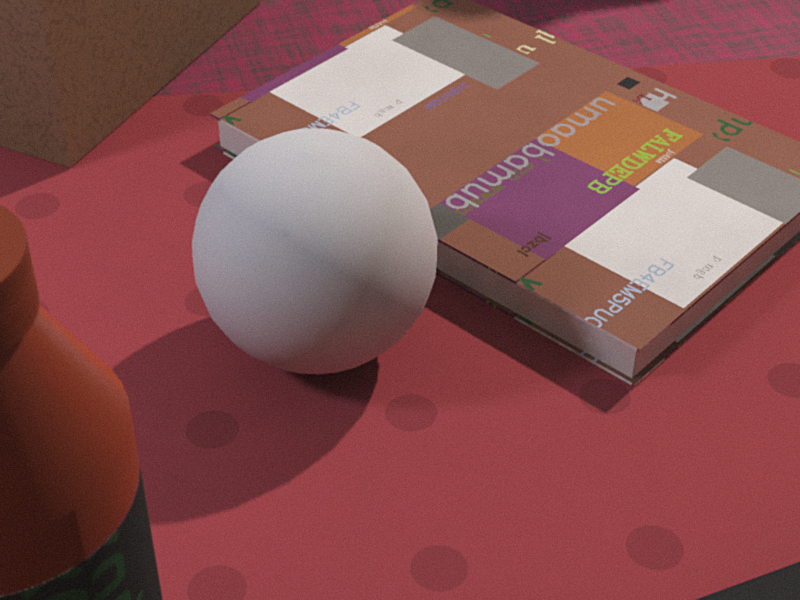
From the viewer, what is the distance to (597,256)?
418 millimetres

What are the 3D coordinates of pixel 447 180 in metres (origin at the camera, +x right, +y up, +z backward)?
(0.015, 0.038, -0.447)

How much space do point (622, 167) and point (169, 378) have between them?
15.9cm

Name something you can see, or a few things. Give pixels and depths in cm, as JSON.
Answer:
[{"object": "ball", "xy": [314, 251], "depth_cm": 35.5}]

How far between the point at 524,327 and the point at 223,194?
0.331 ft

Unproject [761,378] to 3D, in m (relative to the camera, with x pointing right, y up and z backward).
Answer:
(0.101, -0.022, -0.399)

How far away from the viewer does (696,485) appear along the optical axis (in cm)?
36.8

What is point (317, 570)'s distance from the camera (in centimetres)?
34.7

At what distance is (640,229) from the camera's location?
42.8 cm

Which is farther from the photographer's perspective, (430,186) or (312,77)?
(312,77)

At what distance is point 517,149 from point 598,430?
0.12 m

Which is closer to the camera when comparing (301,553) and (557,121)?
(301,553)

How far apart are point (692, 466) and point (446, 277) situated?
0.10m

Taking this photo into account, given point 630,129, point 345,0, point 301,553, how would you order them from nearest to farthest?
point 301,553
point 630,129
point 345,0

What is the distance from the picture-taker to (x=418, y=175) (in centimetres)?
44.9

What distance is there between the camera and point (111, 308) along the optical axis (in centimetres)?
42.1

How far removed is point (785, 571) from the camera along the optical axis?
0.33 meters

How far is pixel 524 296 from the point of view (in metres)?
0.41
